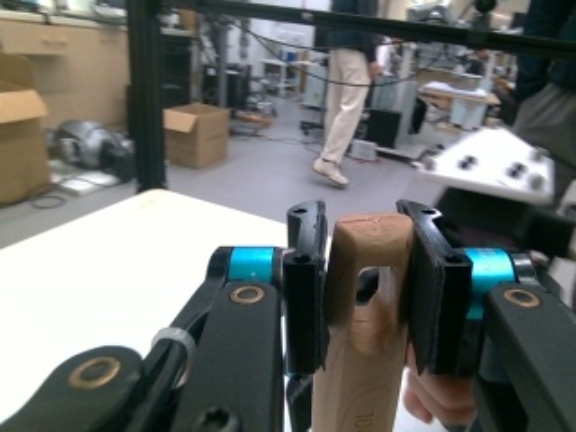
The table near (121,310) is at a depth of 0.445 meters.
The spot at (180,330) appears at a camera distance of 0.069 meters.
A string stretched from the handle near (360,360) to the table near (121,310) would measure 0.408 meters.
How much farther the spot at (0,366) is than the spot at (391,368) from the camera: 0.270 meters.
